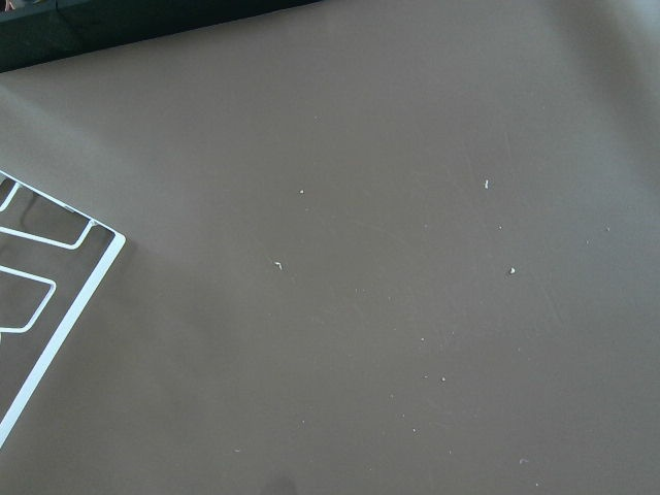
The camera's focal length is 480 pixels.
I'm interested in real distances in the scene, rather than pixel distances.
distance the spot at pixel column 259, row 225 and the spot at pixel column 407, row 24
Approximately 219 mm
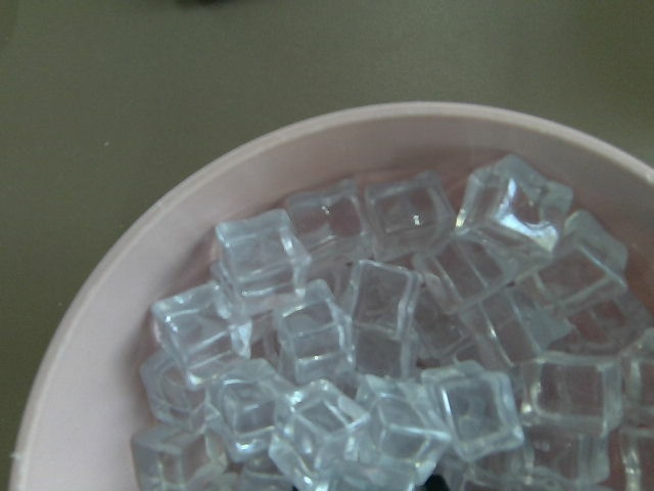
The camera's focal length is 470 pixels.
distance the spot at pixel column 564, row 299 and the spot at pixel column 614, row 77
Approximately 142 mm
